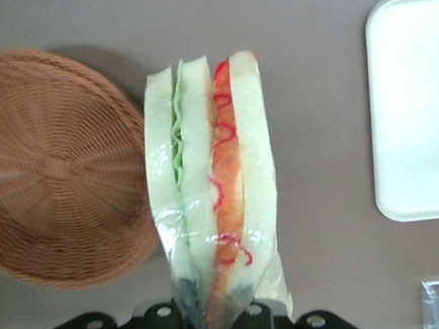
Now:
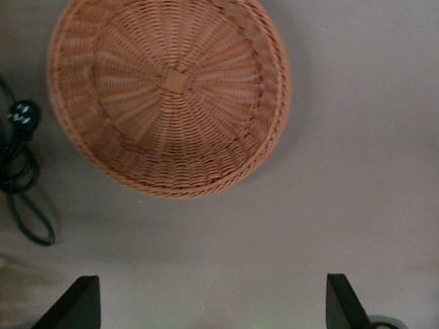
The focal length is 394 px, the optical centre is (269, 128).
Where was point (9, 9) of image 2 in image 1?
out of view
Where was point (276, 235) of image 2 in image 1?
hidden
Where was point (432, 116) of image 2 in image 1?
[345, 158]
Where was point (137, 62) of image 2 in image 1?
[19, 154]
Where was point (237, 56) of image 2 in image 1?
[114, 132]
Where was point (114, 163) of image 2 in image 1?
[16, 261]
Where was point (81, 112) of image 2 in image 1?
out of view
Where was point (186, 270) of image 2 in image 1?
out of view
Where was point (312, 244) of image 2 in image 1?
hidden
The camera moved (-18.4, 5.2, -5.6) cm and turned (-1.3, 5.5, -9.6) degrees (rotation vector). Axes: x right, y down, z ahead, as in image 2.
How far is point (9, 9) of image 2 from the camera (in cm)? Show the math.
Same point in image 1: out of view, so can't triangulate
Depth ≈ 49.7 cm
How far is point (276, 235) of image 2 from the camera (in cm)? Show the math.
Same point in image 1: hidden, so can't triangulate
Depth ≈ 58.9 cm
